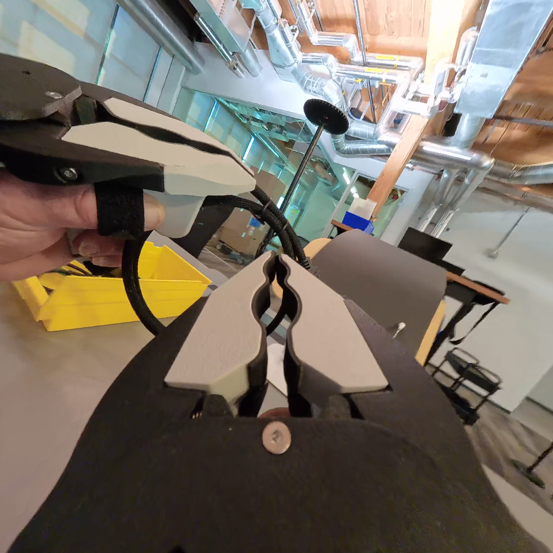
Question: If you stretched a string from the spot at 94,149 straight to the spot at 235,297, how long would it be?
[A] 0.05m
[B] 0.09m
[C] 0.29m
[D] 0.16m
Answer: B

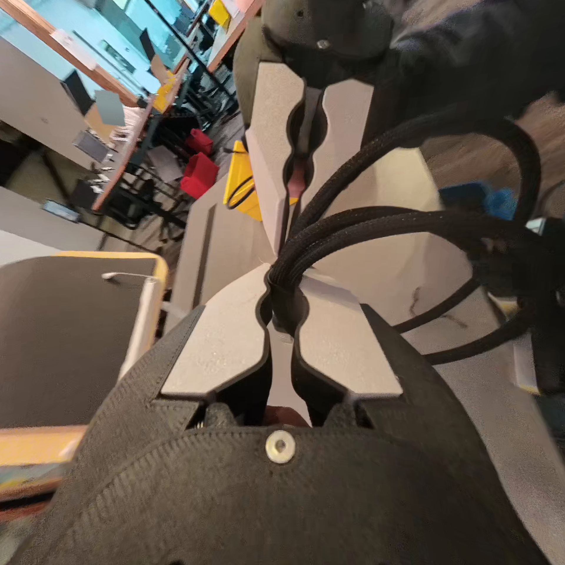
Question: If you stretched a string from the spot at 370,199 straight to the spot at 405,90, how long would it be?
[A] 0.20m
[B] 0.11m
Answer: A

